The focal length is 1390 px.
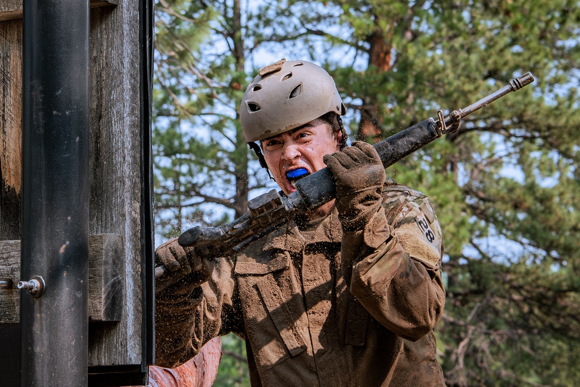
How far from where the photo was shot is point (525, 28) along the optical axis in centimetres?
2384

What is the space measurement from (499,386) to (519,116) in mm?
6958

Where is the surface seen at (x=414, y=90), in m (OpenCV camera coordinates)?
(2.04, -1.70, 22.86)

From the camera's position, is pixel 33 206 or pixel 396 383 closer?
pixel 33 206

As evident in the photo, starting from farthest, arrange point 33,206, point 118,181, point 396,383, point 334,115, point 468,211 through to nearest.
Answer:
point 468,211 > point 334,115 > point 396,383 > point 118,181 > point 33,206

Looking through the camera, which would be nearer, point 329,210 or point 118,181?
point 118,181

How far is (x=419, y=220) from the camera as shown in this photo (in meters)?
7.07

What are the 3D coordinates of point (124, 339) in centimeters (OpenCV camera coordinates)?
(-53, 47, 446)

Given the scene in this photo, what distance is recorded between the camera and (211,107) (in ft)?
74.2

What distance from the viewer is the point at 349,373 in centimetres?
702

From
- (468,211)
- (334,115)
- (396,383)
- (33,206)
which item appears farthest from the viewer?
(468,211)

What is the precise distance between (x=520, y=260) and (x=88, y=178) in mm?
24915

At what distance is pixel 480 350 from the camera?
2944cm

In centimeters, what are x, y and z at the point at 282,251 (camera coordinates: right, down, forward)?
(-4, 32, 769)

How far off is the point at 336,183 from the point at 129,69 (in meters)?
1.82

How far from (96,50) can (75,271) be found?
110 cm

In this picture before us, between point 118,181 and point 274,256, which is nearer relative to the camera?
point 118,181

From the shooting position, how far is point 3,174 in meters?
4.83

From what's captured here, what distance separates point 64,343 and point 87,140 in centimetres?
65

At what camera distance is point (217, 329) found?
7895mm

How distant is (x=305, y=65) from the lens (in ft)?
28.2

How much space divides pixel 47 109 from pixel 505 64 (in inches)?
842

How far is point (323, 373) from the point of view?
710cm
